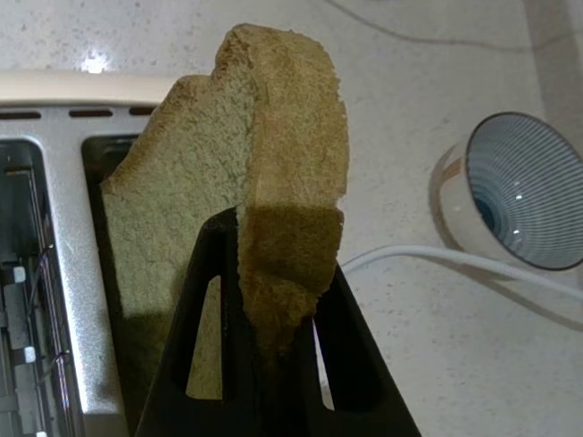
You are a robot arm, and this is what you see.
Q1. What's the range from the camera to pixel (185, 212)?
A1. Looks like 13.5 cm.

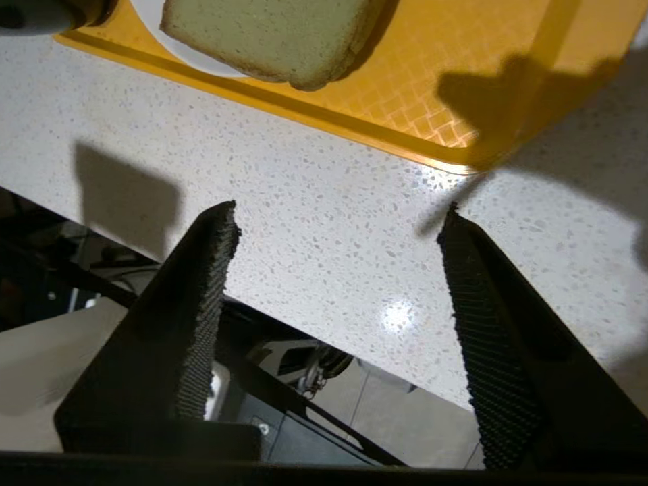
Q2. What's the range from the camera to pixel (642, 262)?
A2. Looks like 24.4 cm.

